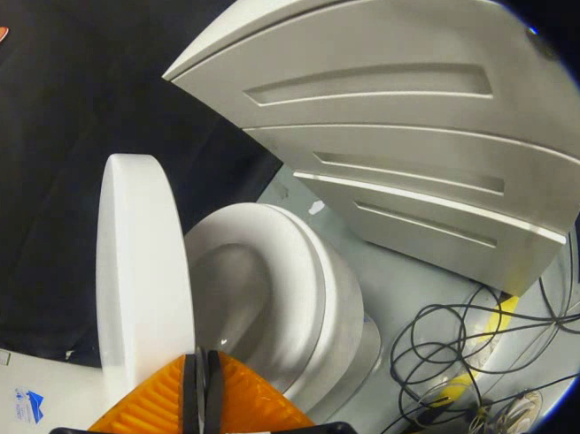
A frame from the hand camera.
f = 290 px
Q1. The black cloth wall at pixel (50, 134) is how far from the camera?
A1. 58.7 centimeters or so.

Q2. For this photo, is the cistern at pixel (2, 417) or the surface at (50, 369) closer to the camera?
A2. That would be the cistern at pixel (2, 417).

Q3. depth from camera for the pale floor at pixel (406, 285)
A3. Maybe 55.9 centimeters.

Q4. Can you measure the cistern at pixel (2, 417) to the pale floor at pixel (406, 285)?
A4. The distance is about 77.8 centimeters.

Q5. Could you estimate how far the surface at (228, 179) is from the camera?
A5. Roughly 105.5 centimeters from the viewpoint.

Q6. What's the depth of the surface at (153, 39) in this frame?
A6. 68.8 centimeters from the camera.

Q7. Judge whether the surface at (414, 315) lies more than 78 centimeters away from the camera. Yes or no?
A7. no

Q8. Estimate depth: the surface at (206, 193).
A8. It's about 101.5 centimeters away.

